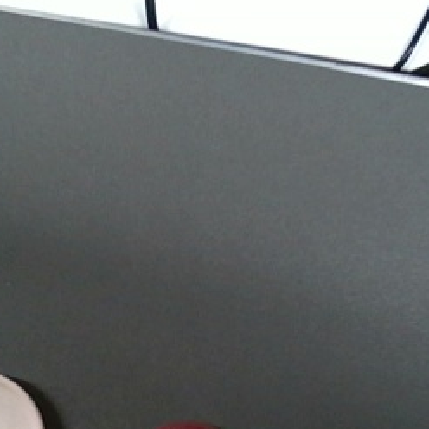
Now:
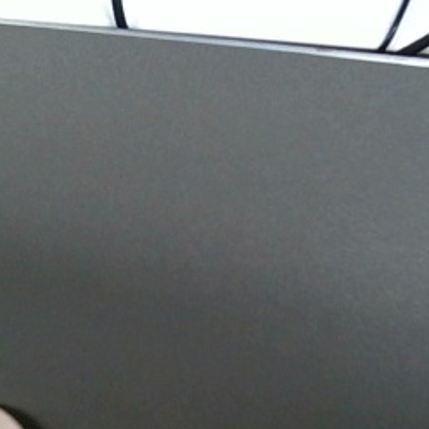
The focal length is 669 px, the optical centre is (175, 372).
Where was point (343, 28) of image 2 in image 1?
[364, 45]
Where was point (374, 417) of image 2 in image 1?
[364, 414]
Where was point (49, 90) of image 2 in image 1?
[80, 84]
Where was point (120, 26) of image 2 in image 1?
[150, 27]
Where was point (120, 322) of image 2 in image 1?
[131, 308]
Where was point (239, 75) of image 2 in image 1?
[261, 82]
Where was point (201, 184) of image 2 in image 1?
[217, 183]
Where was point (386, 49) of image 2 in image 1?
[401, 68]
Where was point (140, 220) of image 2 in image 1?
[158, 213]
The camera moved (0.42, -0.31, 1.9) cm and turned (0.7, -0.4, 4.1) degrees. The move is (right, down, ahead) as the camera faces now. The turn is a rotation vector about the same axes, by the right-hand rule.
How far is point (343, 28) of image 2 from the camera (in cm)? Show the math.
Match in image 1: (364, 45)
Lens distortion: too large to triangulate
Estimated depth ≈ 30.6 cm
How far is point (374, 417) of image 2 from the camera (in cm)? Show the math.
Match in image 1: (364, 414)
Lens distortion: small
Corrected for the turn = (364, 414) rotated by (-0.7, 0.4, -4.1) degrees = (372, 408)
Parallax in y = 408 − 417 = -9 px, too small to triangulate
Estimated depth ≈ 30.1 cm
